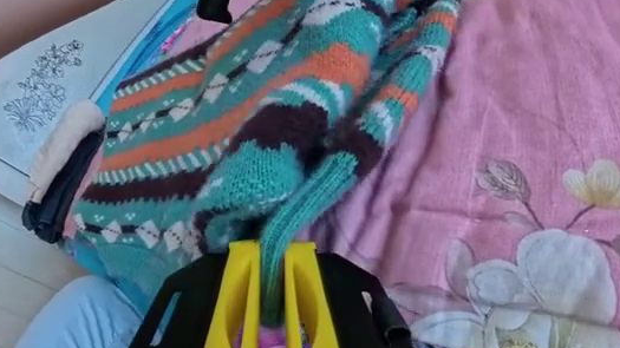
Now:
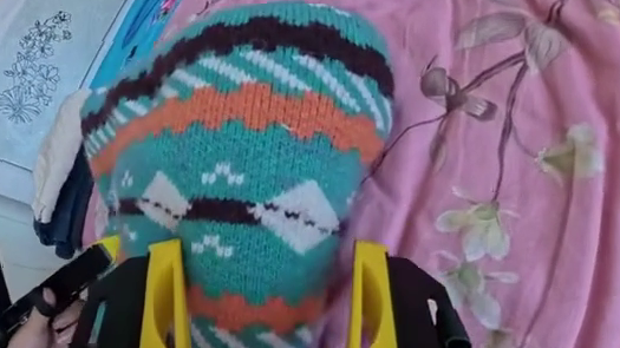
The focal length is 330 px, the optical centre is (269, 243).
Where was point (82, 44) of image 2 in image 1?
[89, 72]
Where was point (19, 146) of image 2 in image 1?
[19, 151]
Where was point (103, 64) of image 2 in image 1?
[106, 89]
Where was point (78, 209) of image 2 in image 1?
[65, 199]
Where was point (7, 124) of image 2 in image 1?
[12, 129]
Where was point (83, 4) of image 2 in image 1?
[95, 36]
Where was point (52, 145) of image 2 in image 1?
[53, 141]
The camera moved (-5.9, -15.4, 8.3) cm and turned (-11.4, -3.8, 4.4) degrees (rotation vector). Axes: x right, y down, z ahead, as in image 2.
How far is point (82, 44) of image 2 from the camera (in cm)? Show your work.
In image 1: (89, 72)
Lens distortion: too large to triangulate
Estimated depth ≈ 97.7 cm
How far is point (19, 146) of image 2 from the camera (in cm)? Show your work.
In image 1: (19, 151)
Lens distortion: too large to triangulate
Estimated depth ≈ 94.1 cm
